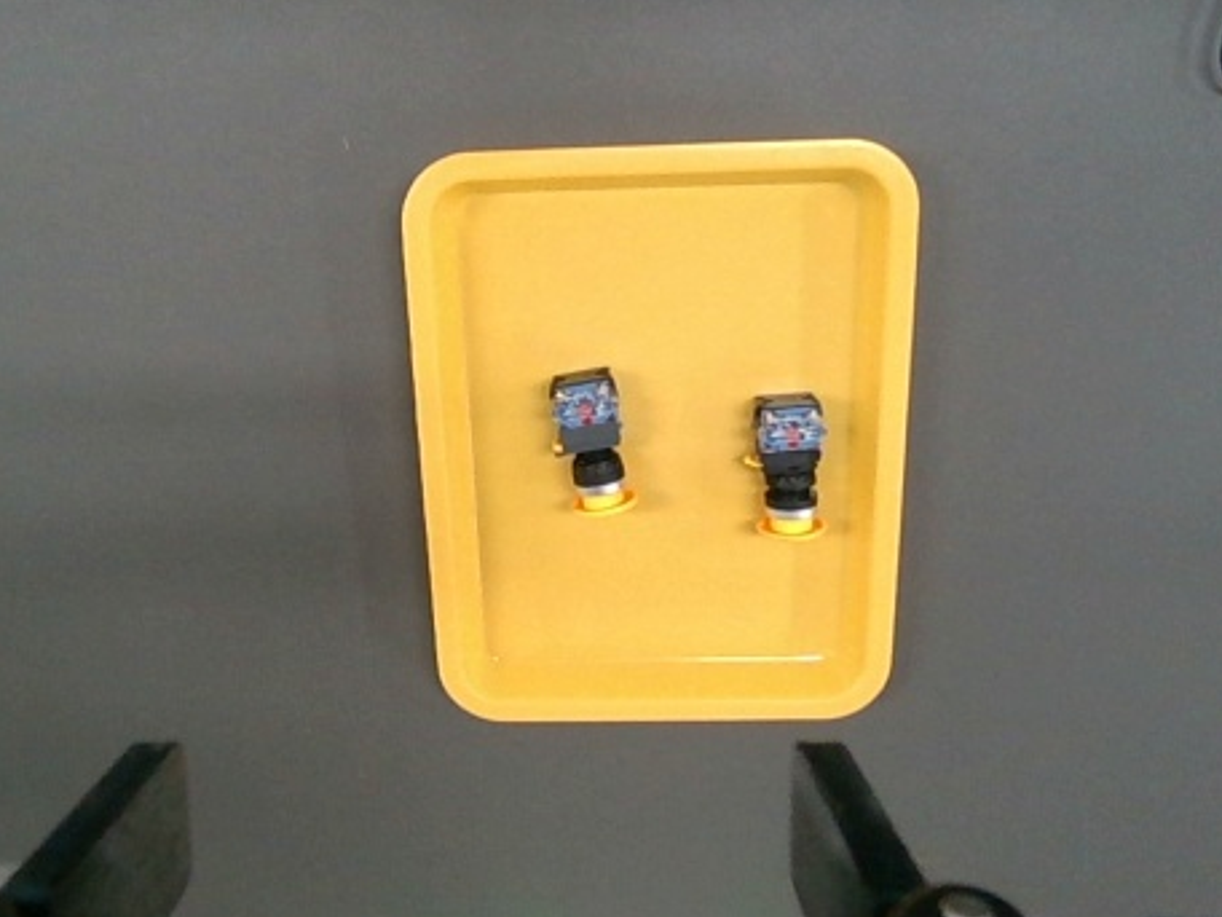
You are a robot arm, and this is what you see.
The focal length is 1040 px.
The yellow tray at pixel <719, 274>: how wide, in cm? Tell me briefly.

Edge to edge, the yellow tray at pixel <719, 274> spans 26.6 cm.

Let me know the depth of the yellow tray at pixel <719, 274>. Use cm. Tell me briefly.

In camera coordinates, the yellow tray at pixel <719, 274> has a depth of 56.8 cm.

